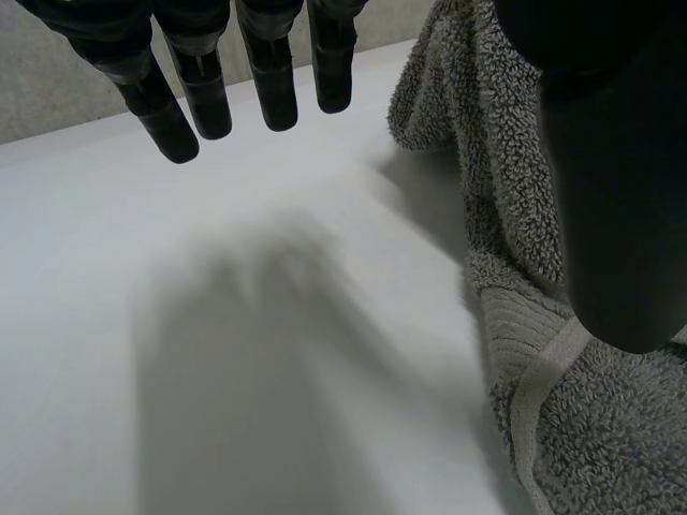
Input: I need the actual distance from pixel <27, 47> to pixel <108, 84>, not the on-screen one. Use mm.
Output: approx. 95 mm
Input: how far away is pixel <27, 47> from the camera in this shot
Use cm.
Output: approx. 54.1 cm
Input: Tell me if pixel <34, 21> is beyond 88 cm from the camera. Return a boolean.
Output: false
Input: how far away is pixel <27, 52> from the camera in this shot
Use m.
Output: approx. 0.542 m
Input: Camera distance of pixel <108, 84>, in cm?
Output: approx. 59.7 cm
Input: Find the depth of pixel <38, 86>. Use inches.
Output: approx. 22.1 in
